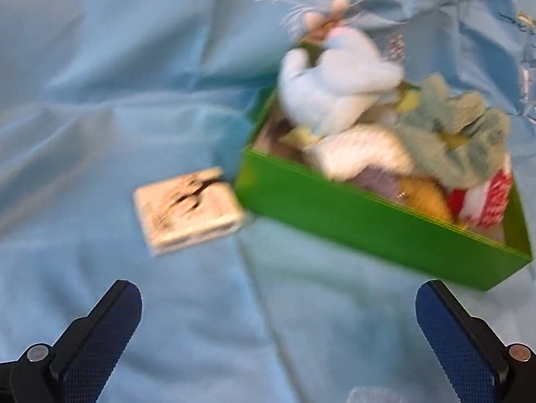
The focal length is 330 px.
A gripper sweeps horizontally across the image from the right edge to the left edge. Which does it pass first, the pale blue plush or the small cream packet near (187,214)?
the pale blue plush
If the photo is cropped starting at the lower edge, would the pale blue plush be removed before the small cream packet near (187,214)?
no
Of the right or left border of the picture, which does the grey-green towel near (453,131) sit nearer to?
right
If the pale blue plush and the small cream packet near (187,214) were packed into a tray keeping their left-to-right order from the photo, which end would the pale blue plush go in, left or right?
right
